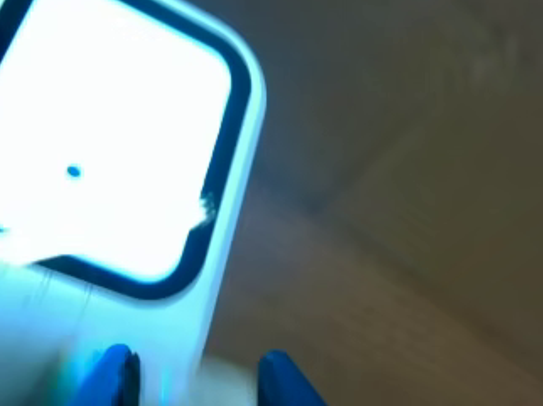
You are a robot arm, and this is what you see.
With 2 cm more along my pointing direction, would I still be short of the white scanner at [29, 246]?
Yes.
Lateral offset, tool tip to the white scanner at [29, 246]?
4.3 cm to the left.
